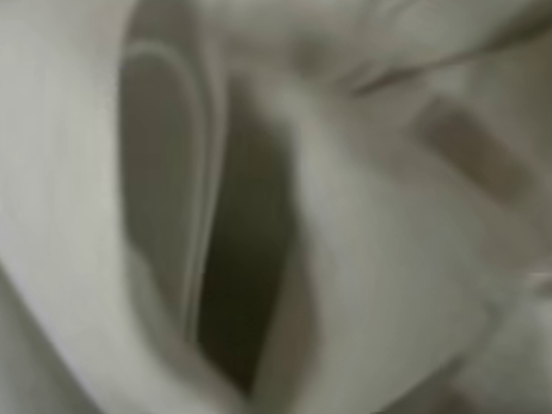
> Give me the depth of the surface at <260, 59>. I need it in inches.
Close to 4.0 in.
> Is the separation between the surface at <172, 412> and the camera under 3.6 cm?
No
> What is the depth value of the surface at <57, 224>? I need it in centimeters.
I'd say 8.7 cm.
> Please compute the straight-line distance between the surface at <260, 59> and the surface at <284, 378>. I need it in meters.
Approximately 0.044 m.
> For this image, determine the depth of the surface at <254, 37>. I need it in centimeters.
Roughly 10.2 cm.
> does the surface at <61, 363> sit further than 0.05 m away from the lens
Yes
